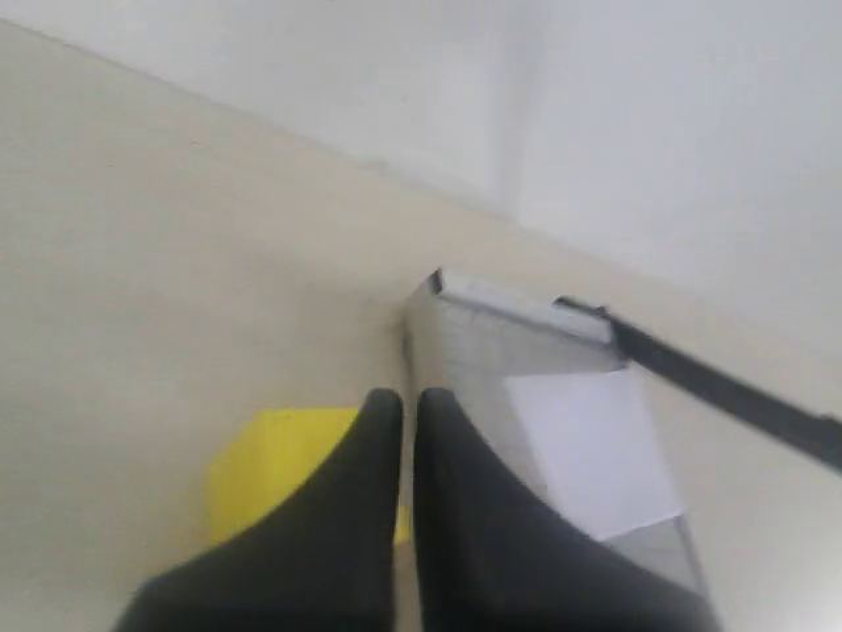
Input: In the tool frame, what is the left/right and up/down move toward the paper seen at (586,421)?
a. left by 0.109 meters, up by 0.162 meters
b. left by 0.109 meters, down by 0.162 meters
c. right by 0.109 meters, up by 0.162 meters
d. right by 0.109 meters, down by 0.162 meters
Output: d. right by 0.109 meters, down by 0.162 meters
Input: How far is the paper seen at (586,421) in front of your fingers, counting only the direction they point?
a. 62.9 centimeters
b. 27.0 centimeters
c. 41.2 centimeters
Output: b. 27.0 centimeters
